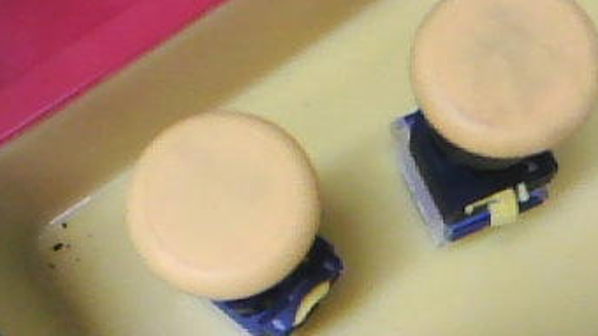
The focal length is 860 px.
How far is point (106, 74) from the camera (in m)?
0.231
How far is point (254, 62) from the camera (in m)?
0.254
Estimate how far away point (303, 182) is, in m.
0.171
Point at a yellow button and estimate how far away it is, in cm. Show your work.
Pixel: (226, 201)
Edges: (127, 204), (319, 204)
Size in the image = 319 - 127 = 192 px
Real size ≈ 3.8 cm
Depth = focal length × real size / size in the image = 860 × 3.8 / 192 = 17.0 cm
